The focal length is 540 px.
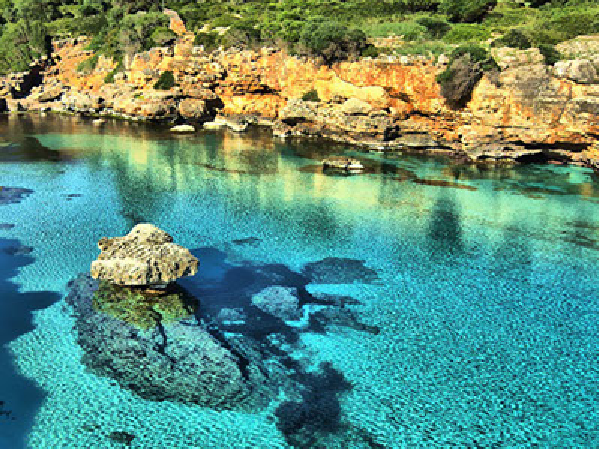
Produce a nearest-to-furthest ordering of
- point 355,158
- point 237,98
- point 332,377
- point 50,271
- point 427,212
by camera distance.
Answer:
point 332,377
point 50,271
point 427,212
point 355,158
point 237,98

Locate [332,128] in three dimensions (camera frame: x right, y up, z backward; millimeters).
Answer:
(2599, 8066, -45421)

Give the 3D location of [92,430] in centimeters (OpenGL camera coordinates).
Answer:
(-425, -421, -1068)

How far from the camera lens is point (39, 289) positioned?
1642 centimetres

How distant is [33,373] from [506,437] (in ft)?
34.7

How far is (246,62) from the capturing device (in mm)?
47597

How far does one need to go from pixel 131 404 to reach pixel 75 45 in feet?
204

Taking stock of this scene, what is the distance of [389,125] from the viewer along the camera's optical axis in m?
42.3

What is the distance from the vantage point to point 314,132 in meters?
46.1

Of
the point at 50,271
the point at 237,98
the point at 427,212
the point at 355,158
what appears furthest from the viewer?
the point at 237,98

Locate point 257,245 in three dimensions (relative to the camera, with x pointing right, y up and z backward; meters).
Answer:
(-1.74, -0.83, -21.46)

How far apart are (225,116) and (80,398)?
41561 mm

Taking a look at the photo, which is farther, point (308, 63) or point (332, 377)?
point (308, 63)

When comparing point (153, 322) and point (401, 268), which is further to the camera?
point (401, 268)

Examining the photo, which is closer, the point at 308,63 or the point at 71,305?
the point at 71,305

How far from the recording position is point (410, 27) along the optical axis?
47198mm

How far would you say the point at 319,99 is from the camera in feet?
150

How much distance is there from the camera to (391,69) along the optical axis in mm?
41621

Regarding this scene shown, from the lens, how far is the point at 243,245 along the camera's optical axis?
21384mm

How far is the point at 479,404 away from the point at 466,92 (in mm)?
30570

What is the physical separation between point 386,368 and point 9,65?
2480 inches

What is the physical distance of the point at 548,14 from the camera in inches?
1901

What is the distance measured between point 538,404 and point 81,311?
11963 millimetres
